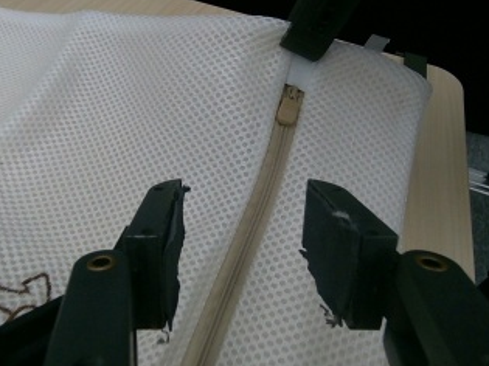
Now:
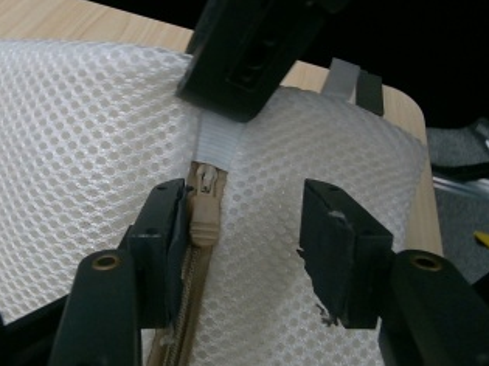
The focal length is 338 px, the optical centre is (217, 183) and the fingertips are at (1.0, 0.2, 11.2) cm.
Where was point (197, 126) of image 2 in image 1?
[288, 62]
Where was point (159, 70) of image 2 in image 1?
[273, 29]
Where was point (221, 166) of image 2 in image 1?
[301, 88]
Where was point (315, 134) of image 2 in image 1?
[358, 70]
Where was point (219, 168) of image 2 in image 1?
[300, 89]
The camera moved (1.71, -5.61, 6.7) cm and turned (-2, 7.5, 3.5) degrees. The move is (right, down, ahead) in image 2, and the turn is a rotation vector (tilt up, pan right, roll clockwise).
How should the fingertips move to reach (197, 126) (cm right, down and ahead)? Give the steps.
In image 1: (288, 62)
Lens distortion: small
Without the rotation = (288, 62) rotated by (2, -7.5, -3.5) degrees = (236, 48)
Disparity in y = 48 − 126 = -78 px
Pixels from centre = 48 − 183 = -135 px
Depth = (focal length × move down − pixels from centre × move ahead) / disparity = (338 × (-5.61) − (-135) × 6.7) / (-78) = (-1896.18 − (-904.5)) / (-78) = -991.68 / (-78) = 12.7 cm
Right of the camera = (x − centre x) × depth / focal length = (197 − 217) × 12.7 / 338 = -0.8 cm
Down from the camera = (y − centre y) × depth / focal length = (126 − 183) × 12.7 / 338 = -2.1 cm
From the fingertips = (right, down, depth) − fingertips = (-0.8, -2.1, 12.7) − (1.0, 0.2, 11.2) = (-1.8, -2.3, 1.5) cm
Between the fingers? no
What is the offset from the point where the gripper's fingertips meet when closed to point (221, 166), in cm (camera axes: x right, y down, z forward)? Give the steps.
In image 1: (301, 88)
Lens distortion: small
Without the rotation = (301, 88) rotated by (2, -7.5, -3.5) degrees = (250, 74)
Disparity in y = 74 − 166 = -92 px
Pixels from centre = 74 − 183 = -109 px
Depth = (focal length × move down − pixels from centre × move ahead) / disparity = (338 × (-5.61) − (-109) × 6.7) / (-92) = (-1896.18 − (-730.3)) / (-92) = -1165.88 / (-92) = 12.7 cm
Right of the camera = (x − centre x) × depth / focal length = (221 − 217) × 12.7 / 338 = 0.2 cm
Down from the camera = (y − centre y) × depth / focal length = (166 − 183) × 12.7 / 338 = -0.6 cm
From the fingertips = (right, down, depth) − fingertips = (0.2, -0.6, 12.7) − (1.0, 0.2, 11.2) = (-0.8, -0.8, 1.5) cm
Between the fingers? no
